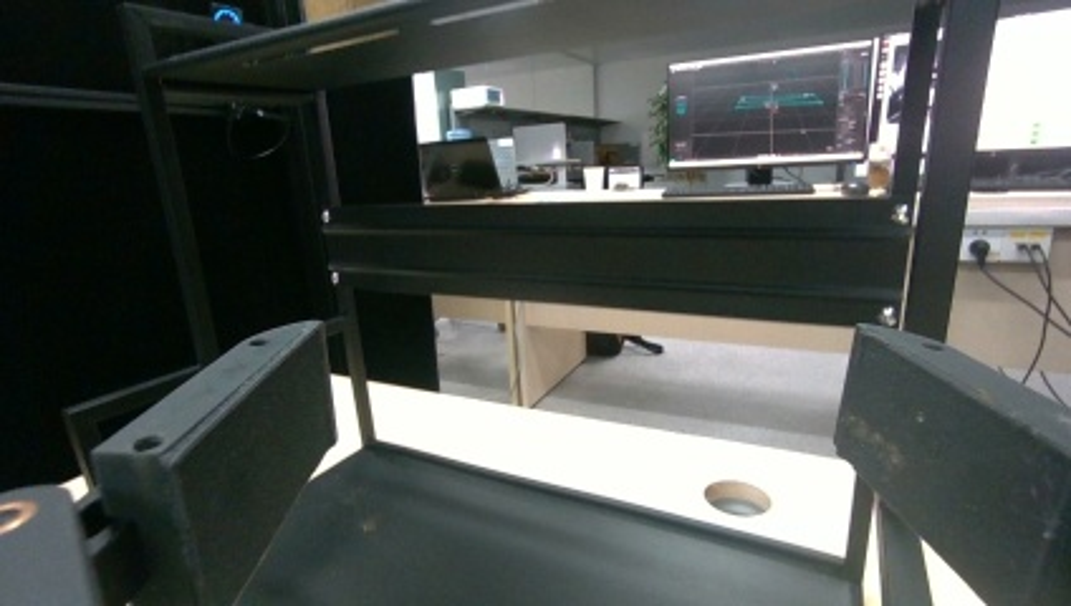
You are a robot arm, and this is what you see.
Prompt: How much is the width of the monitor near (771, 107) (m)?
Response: ~0.37 m

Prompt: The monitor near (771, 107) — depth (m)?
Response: ~1.86 m

